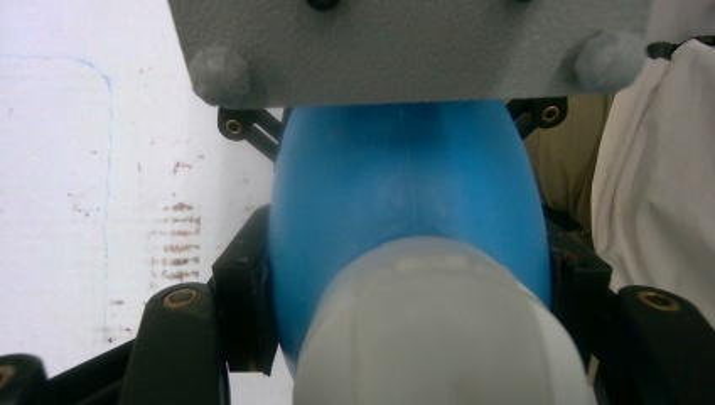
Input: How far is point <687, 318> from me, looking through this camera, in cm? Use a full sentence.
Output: The camera sees point <687, 318> at a depth of 6.3 cm.
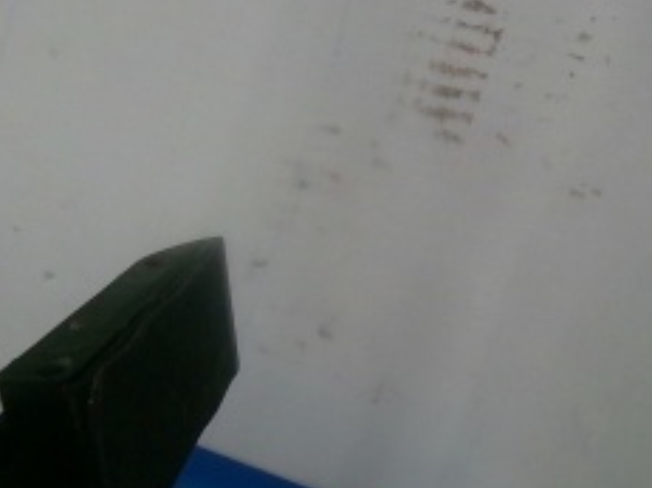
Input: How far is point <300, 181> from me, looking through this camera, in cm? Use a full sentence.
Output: The camera sees point <300, 181> at a depth of 32.3 cm.
